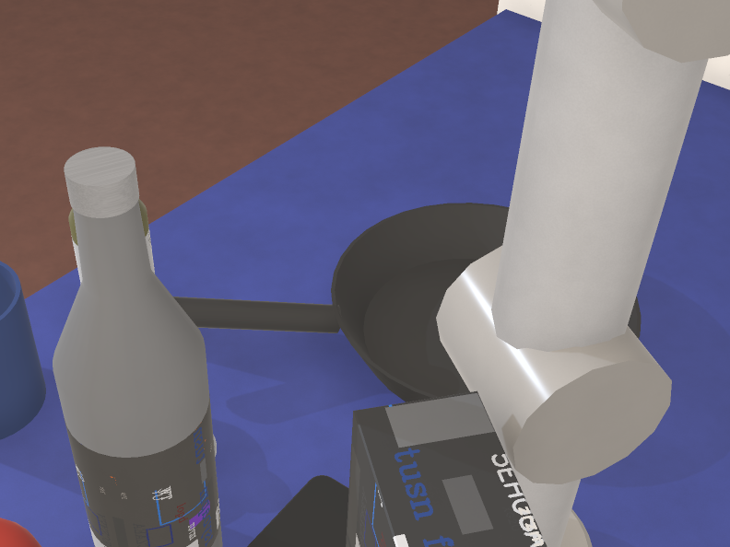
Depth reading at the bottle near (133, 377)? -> It's roughly 460 millimeters from the lens.
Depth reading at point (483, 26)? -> It's roughly 1207 millimeters from the lens.
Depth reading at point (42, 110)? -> It's roughly 2689 millimeters from the lens.
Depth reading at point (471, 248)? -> It's roughly 849 millimeters from the lens.
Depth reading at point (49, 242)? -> It's roughly 2252 millimeters from the lens.
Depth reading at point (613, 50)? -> It's roughly 346 millimeters from the lens.
